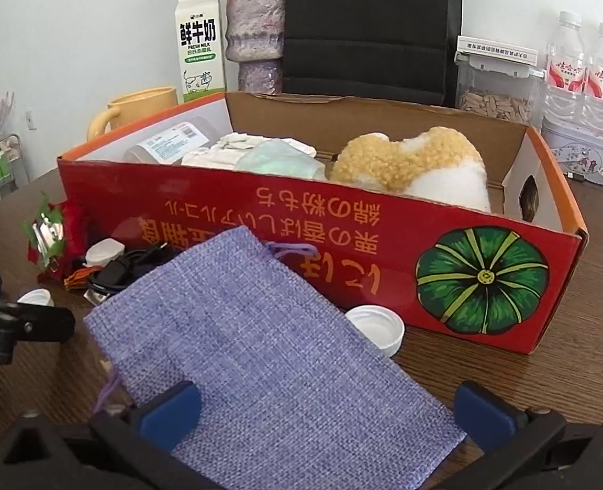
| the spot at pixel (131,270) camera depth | 8.9 inches |
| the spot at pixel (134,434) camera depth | 2.9 inches |
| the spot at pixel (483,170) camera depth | 8.3 inches |
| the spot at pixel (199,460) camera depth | 4.4 inches |
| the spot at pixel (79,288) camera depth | 8.7 inches |
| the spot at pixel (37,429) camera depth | 2.6 inches |
